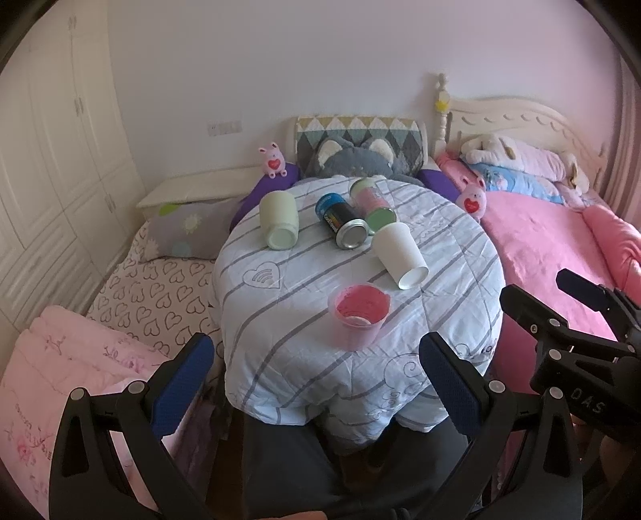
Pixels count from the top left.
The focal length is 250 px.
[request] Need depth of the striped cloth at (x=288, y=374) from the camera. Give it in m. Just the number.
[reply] 0.314
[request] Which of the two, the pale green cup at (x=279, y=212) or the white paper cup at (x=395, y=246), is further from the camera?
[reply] pale green cup
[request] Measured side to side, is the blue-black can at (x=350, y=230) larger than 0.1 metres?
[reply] no
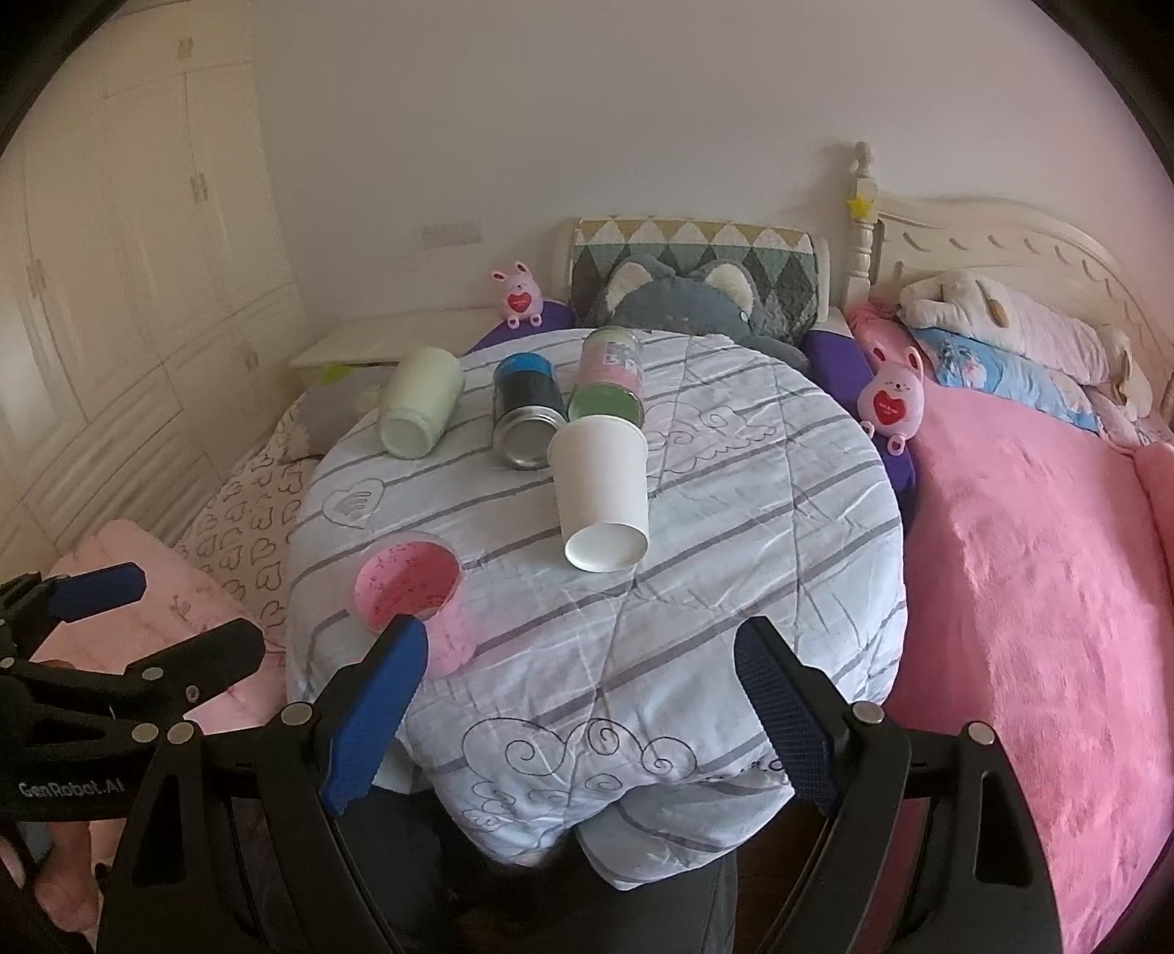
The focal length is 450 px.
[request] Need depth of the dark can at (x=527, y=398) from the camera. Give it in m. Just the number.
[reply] 0.358
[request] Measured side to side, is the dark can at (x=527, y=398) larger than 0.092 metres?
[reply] no
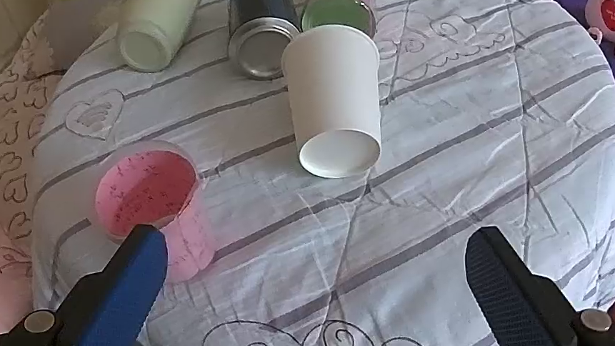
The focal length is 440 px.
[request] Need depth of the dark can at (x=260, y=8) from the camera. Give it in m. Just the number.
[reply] 0.359
